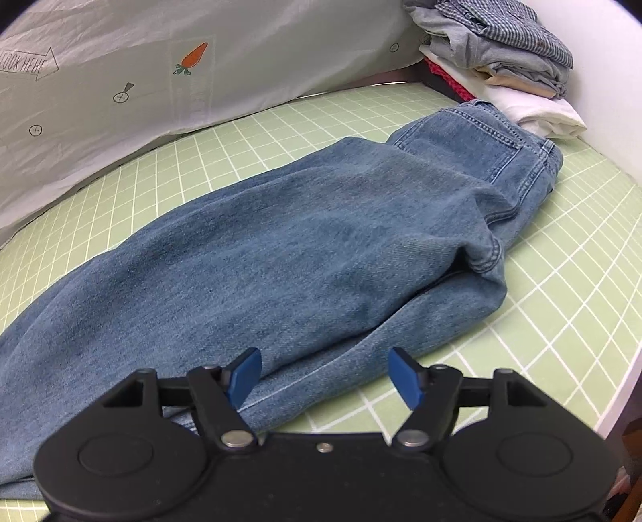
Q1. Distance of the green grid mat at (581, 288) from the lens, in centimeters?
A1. It's about 22.4 cm away.

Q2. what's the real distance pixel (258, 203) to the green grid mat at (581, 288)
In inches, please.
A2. Just about 13.5 in.

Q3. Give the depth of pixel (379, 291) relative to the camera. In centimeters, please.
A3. Pixel (379, 291) sits about 20.4 cm away.

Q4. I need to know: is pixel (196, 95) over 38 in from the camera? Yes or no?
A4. no

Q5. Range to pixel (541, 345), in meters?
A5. About 0.195 m from the camera.

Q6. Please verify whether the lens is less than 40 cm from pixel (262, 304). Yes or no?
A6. yes

